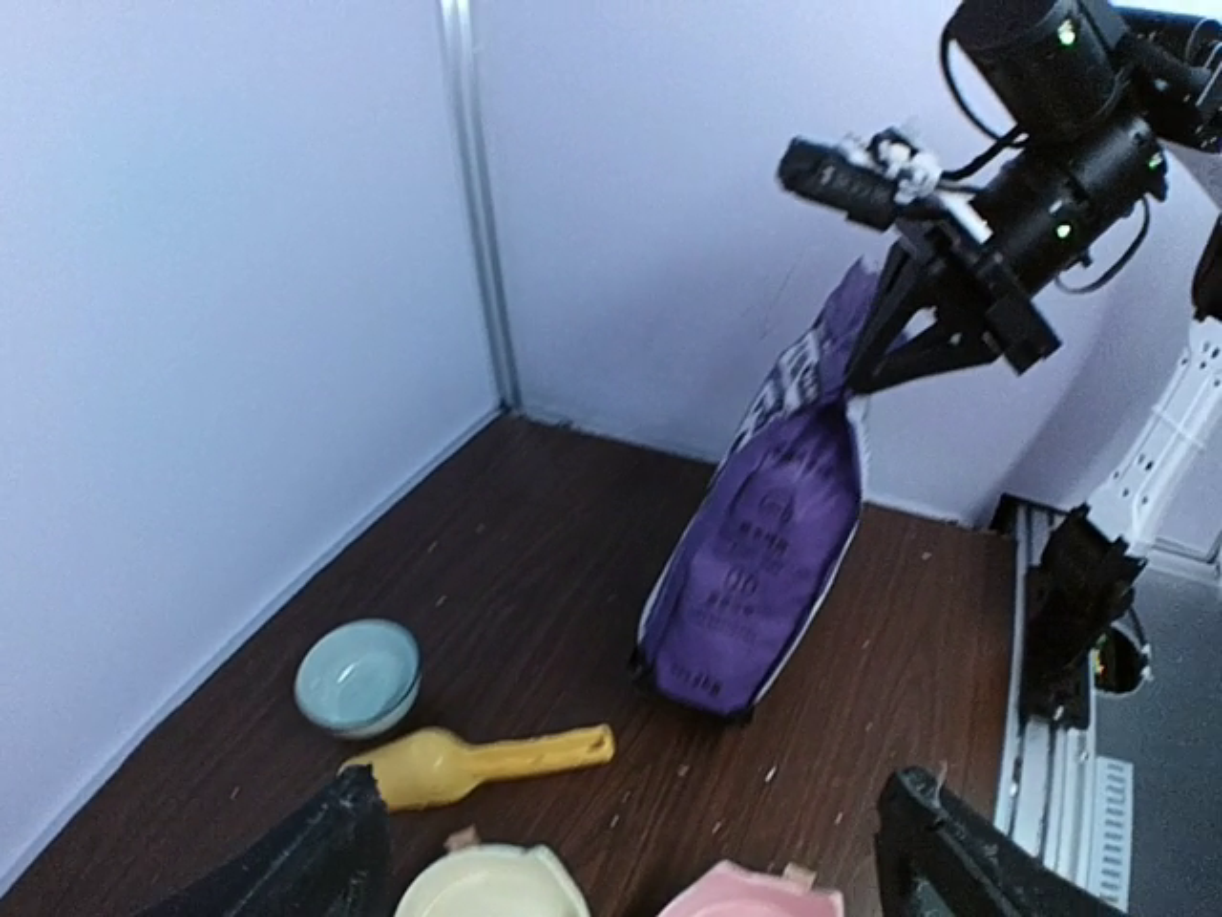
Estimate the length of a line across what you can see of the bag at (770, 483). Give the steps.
Real size ≈ 9.2 cm
Edge pixels: (725, 459), (854, 528)
Size in pixels = √((854 - 725)² + (528 - 459)²) = 146 px
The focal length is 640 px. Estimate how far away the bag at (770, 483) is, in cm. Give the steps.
Distance from the camera = focal length · real size / size in pixels = 640 · 9.2 / 146 = 40.3 cm
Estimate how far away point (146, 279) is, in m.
0.441
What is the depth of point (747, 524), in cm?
38.5
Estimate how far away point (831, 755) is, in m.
0.462
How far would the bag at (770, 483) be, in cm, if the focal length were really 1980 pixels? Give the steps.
Distance from the camera = focal length · real size / size in pixels = 1980 · 9.2 / 146 = 124.8 cm
